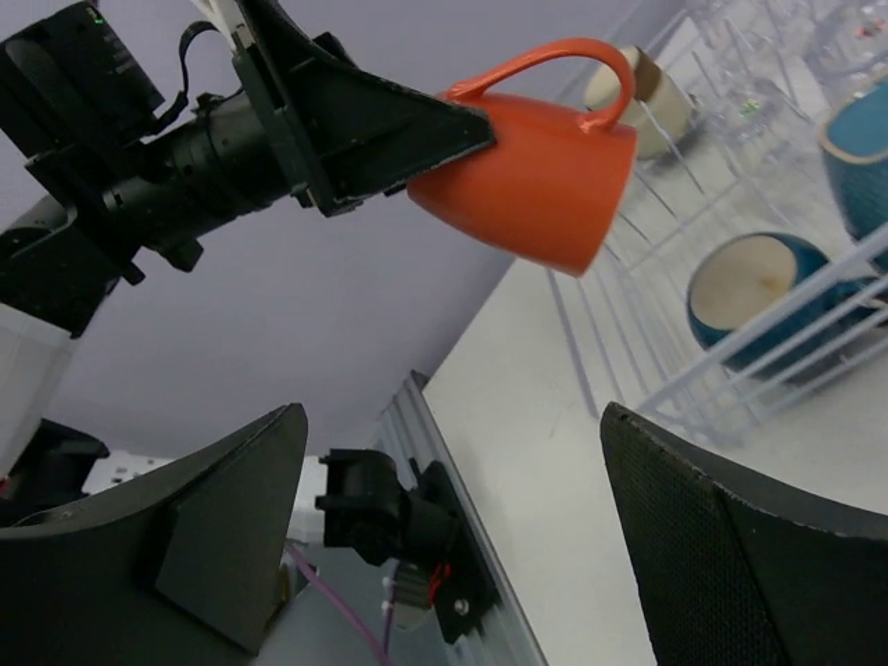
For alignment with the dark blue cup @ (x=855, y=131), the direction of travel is right.
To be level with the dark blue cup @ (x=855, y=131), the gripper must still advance 16 cm.
